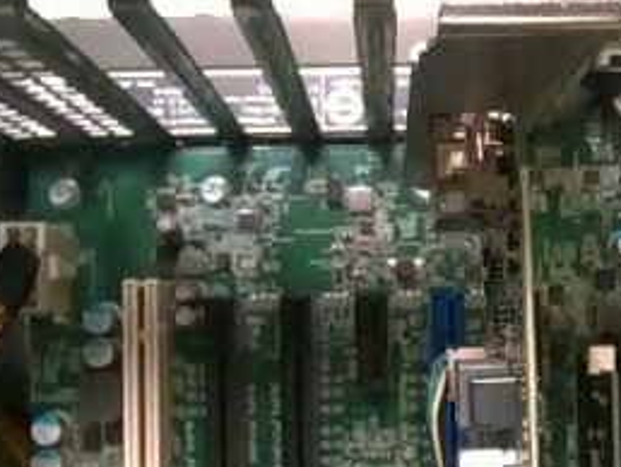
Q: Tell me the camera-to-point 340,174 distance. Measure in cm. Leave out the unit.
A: 26.8
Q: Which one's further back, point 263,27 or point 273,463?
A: point 273,463
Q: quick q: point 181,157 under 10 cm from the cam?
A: No
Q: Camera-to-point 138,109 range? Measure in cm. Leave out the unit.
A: 23.8
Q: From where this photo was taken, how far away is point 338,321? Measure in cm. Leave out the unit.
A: 26.3
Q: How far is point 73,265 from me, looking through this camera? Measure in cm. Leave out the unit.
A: 26.8
